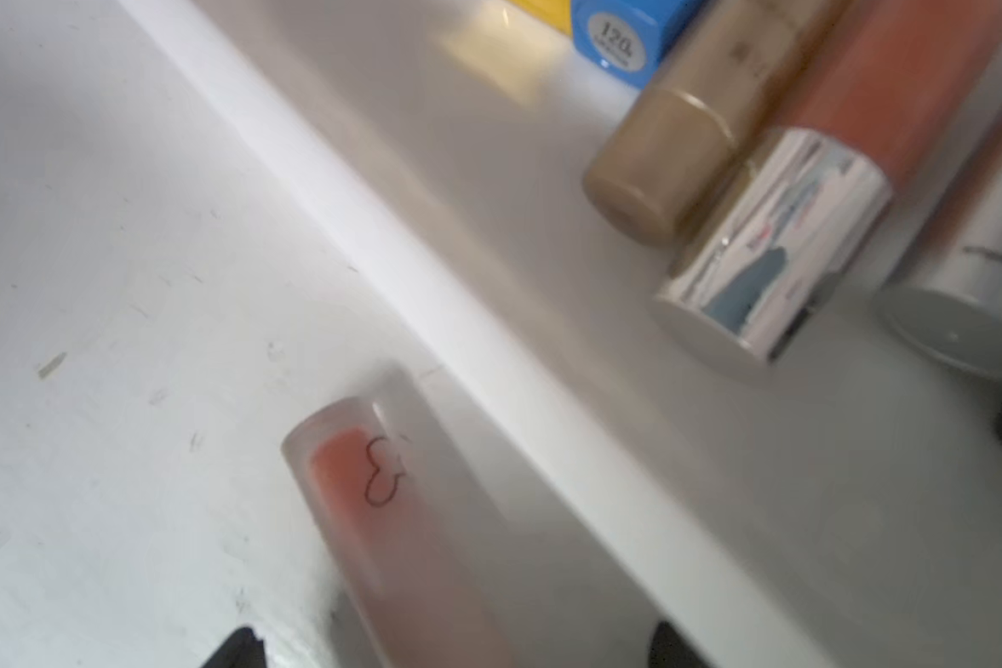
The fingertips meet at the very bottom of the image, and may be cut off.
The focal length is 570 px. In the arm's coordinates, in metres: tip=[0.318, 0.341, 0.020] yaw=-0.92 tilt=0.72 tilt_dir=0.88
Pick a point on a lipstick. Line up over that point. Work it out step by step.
Lipstick: at (905, 59)
Where the gripper would land: (457, 656)
Gap right in the picture: about 0.073 m
Gap up in the picture: about 0.086 m
Picture right, in the arm's axes = (cos(yaw), sin(yaw)) = (cos(-0.92), sin(-0.92)) = (0.606, -0.796)
Picture up, in the arm's axes = (-sin(yaw), cos(yaw)) = (0.796, 0.606)
Move = gap right * picture right + gap up * picture up = 0.073 * (0.606, -0.796) + 0.086 * (0.796, 0.606) = (0.113, -0.006) m
Goal = tip + move = (0.318, 0.341) + (0.113, -0.006) = (0.431, 0.335) m
Distance to move = sqrt(0.113^2 + (-0.006)^2) = 0.113 m
Lined up before moving (within 0.02 m)? 0.113 >= 0.02, so no
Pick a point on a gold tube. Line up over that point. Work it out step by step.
Gold tube: at (655, 179)
Where the gripper would land: (457, 656)
Gap right in the picture: about 0.036 m
Gap up in the picture: about 0.073 m
Picture right, in the arm's axes = (cos(yaw), sin(yaw)) = (cos(-0.92), sin(-0.92)) = (0.606, -0.796)
Picture up, in the arm's axes = (-sin(yaw), cos(yaw)) = (0.796, 0.606)
Move = gap right * picture right + gap up * picture up = 0.036 * (0.606, -0.796) + 0.073 * (0.796, 0.606) = (0.080, 0.016) m
Goal = tip + move = (0.318, 0.341) + (0.080, 0.016) = (0.398, 0.357) m
Distance to move = sqrt(0.080^2 + 0.016^2) = 0.082 m
Lined up before moving (within 0.02 m)? 0.082 >= 0.02, so no
